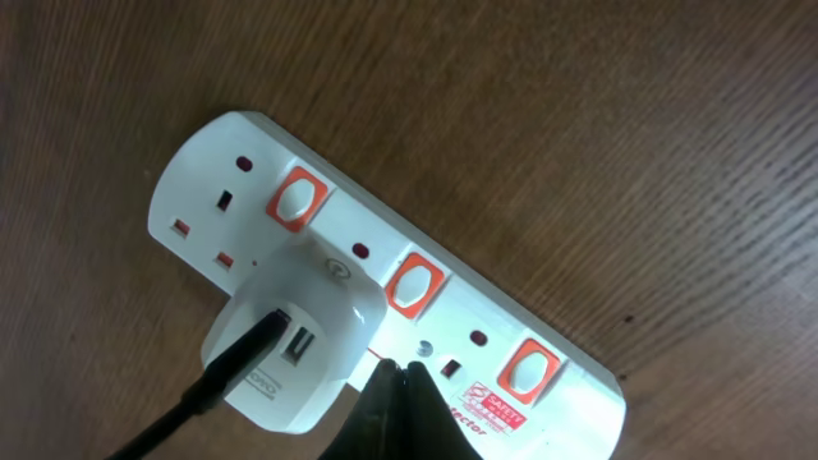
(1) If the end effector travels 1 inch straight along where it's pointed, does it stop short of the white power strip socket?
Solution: Yes.
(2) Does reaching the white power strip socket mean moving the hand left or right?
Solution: Left.
